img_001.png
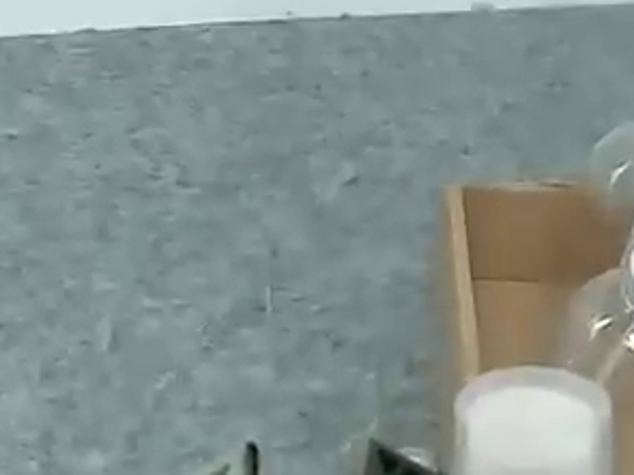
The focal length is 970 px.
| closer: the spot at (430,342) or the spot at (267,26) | the spot at (430,342) |
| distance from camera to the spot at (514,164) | 44 centimetres |
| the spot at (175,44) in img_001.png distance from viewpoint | 49 centimetres |
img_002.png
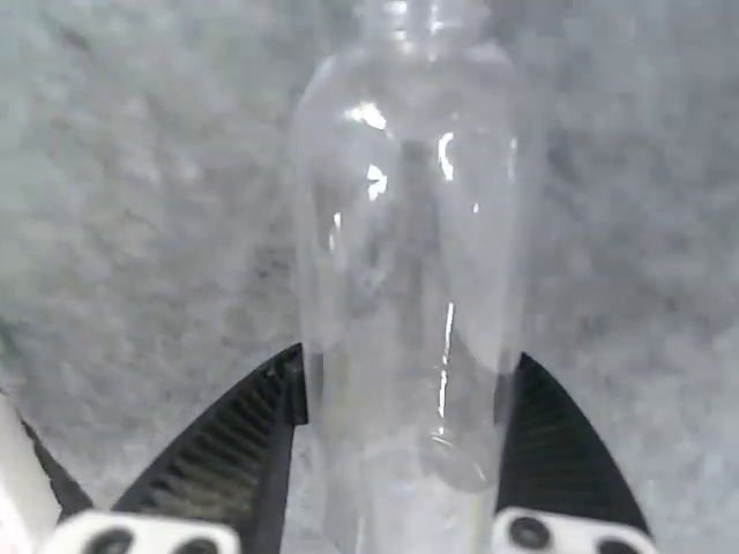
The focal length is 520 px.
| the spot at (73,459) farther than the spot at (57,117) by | 4 centimetres |
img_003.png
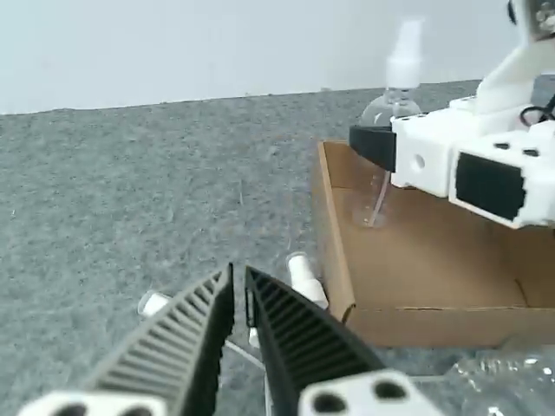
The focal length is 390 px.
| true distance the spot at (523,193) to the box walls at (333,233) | 11 centimetres |
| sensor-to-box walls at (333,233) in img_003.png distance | 26 centimetres |
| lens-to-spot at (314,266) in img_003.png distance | 29 centimetres |
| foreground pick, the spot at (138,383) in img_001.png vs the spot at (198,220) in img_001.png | the spot at (138,383) in img_001.png |
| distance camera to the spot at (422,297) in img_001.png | 38 centimetres |
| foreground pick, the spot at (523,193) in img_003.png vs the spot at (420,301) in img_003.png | the spot at (523,193) in img_003.png |
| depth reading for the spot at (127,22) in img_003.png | 40 centimetres |
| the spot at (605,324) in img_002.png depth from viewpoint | 13 centimetres |
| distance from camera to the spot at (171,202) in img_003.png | 35 centimetres |
